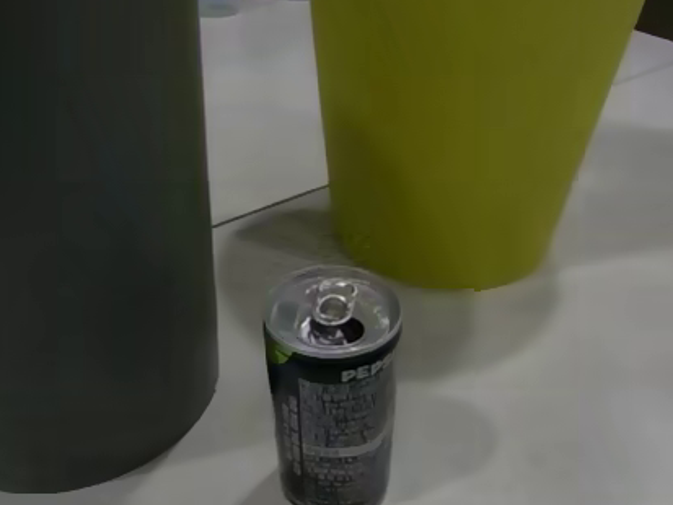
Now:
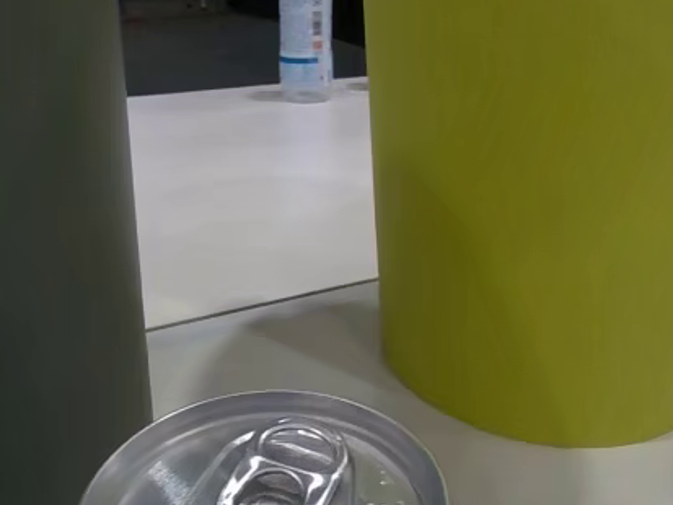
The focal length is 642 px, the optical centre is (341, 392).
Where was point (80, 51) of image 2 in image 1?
[197, 105]
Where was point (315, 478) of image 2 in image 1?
[348, 299]
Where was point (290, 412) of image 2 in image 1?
[327, 276]
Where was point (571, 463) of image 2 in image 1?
[463, 301]
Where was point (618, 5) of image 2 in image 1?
[463, 35]
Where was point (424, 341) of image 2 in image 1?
[365, 232]
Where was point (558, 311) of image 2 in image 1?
[447, 207]
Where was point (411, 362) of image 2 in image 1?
[357, 247]
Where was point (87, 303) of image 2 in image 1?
[200, 233]
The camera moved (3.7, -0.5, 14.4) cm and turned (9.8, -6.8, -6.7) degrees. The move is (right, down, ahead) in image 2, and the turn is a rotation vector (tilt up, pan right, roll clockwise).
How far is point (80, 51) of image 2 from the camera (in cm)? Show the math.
In image 1: (197, 105)
Lens distortion: small
Corrected for the turn = (197, 105) rotated by (-9.8, 6.8, 6.7) degrees = (307, 223)
Disparity in x = 307 - 80 = 227 px
Pixels from centre = 307 - 341 = -34 px
Depth = (focal length · move right - pixels from centre · move ahead) / disparity = (642 · 3.7 - (-34) · 14.4) / 227 = (2375.4 - (-489.6)) / 227 = 2865 / 227 = 12.6 cm
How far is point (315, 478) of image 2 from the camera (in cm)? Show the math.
In image 1: (348, 299)
Lens distortion: small
Corrected for the turn = (348, 299) rotated by (-9.8, 6.8, 6.7) degrees = (429, 415)
Disparity in x = 429 - 315 = 114 px
Pixels from centre = 429 - 341 = 88 px
Depth = (focal length · move right - pixels from centre · move ahead) / disparity = (642 · 3.7 - 88 · 14.4) / 114 = (2375.4 - 1267.2) / 114 = 1108.2 / 114 = 9.7 cm
